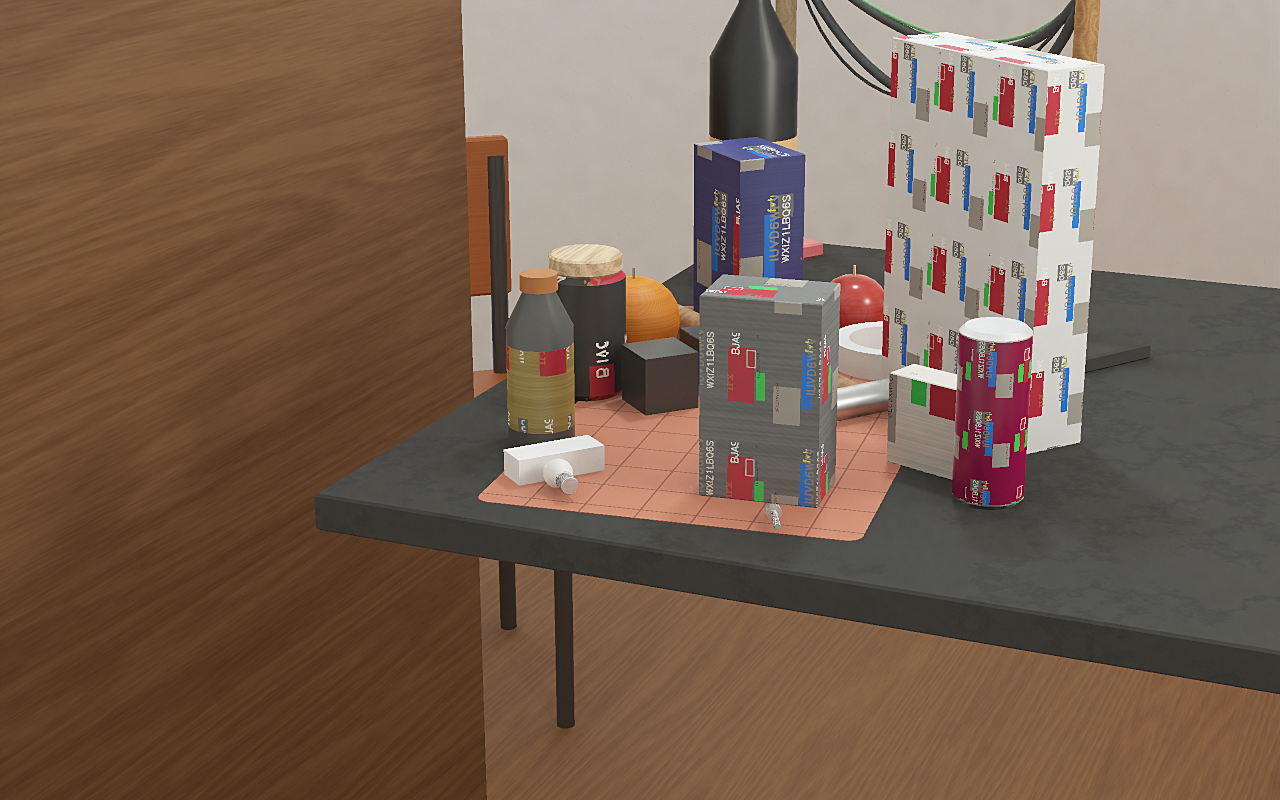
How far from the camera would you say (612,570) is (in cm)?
147.2

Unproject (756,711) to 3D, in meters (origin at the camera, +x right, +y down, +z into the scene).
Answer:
(0.183, 0.489, 3.257)

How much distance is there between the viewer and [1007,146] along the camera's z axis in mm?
1592

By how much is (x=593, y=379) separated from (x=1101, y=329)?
1.614ft

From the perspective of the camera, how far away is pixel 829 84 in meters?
4.51

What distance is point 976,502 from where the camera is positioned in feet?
4.98

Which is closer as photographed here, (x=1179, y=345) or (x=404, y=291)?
(x=1179, y=345)

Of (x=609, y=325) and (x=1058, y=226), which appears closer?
(x=1058, y=226)

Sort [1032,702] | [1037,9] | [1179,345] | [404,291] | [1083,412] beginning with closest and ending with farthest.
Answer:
[1083,412] < [1179,345] < [404,291] < [1032,702] < [1037,9]

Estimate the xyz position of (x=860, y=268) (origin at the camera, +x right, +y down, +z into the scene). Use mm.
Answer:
(232, -138, 2182)

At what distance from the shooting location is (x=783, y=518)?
1506mm

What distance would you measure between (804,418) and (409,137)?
3.117 feet

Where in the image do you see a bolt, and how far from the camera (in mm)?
(774,514), 1491 mm

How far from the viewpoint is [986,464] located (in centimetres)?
150.7

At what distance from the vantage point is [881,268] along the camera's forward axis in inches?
85.90

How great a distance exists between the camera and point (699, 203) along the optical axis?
1.98 metres

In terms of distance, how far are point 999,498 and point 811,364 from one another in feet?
0.56

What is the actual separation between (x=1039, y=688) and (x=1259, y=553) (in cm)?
193.3

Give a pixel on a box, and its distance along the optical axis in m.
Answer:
[993,210], 1.619 m
